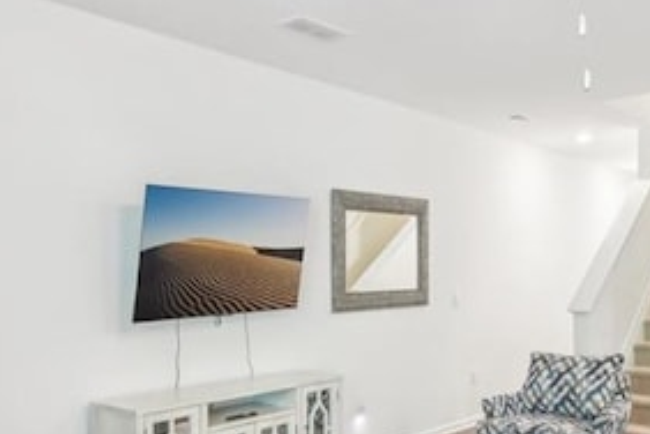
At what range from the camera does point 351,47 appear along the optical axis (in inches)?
157

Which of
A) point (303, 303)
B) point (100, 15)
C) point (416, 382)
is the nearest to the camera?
point (100, 15)

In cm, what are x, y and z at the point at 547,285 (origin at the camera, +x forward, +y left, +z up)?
(711, -224, -70)

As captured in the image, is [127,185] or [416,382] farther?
[416,382]

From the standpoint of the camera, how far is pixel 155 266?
355 cm

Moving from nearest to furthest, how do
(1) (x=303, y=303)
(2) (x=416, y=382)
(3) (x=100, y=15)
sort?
1. (3) (x=100, y=15)
2. (1) (x=303, y=303)
3. (2) (x=416, y=382)

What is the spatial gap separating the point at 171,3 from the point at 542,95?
9.01 feet

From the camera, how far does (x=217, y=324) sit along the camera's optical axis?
408 centimetres

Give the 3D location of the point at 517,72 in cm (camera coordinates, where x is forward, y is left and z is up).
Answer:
(446, -119, 87)

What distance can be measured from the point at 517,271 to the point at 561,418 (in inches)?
110

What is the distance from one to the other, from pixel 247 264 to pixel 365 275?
126 cm

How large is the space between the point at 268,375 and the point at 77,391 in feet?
3.93

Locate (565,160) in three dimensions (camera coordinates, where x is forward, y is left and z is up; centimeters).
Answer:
(752, -253, 57)

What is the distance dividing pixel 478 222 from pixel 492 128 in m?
0.80

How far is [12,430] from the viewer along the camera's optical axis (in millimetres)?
3156

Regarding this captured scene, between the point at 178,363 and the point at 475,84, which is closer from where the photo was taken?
the point at 178,363

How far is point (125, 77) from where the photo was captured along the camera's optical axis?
12.1 feet

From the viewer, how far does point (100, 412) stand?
338 cm

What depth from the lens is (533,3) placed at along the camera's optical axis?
3.33 m

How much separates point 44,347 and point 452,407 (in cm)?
352

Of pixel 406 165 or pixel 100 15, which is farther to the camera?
pixel 406 165

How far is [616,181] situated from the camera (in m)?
8.55

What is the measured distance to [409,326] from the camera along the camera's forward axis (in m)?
5.37
